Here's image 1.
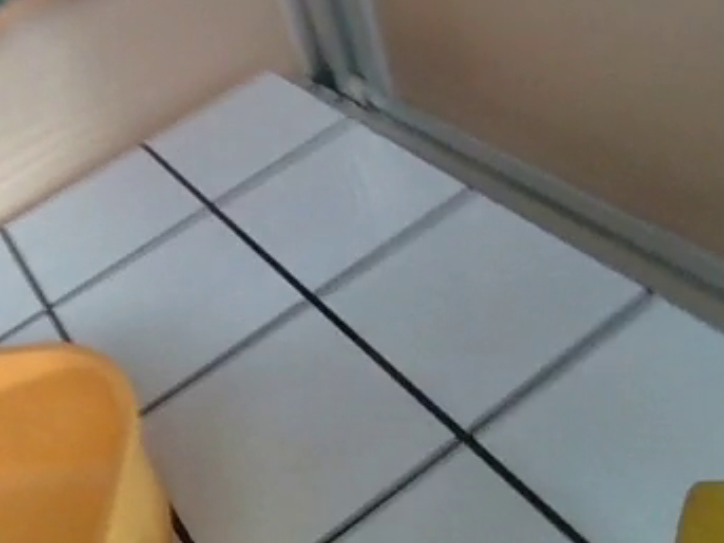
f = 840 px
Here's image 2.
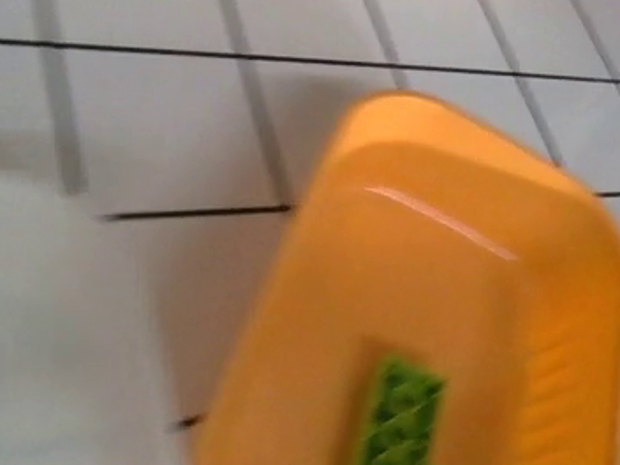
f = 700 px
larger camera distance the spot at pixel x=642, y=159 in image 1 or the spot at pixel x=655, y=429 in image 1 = The spot at pixel x=642, y=159 in image 1
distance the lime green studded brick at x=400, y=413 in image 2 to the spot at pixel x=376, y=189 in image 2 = 130 millimetres
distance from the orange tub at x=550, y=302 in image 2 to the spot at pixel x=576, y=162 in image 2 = 137 millimetres
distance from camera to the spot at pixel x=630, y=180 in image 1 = 403 millimetres
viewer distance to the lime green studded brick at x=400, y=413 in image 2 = 291 millimetres
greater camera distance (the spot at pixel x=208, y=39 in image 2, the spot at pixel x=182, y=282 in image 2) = The spot at pixel x=208, y=39 in image 2
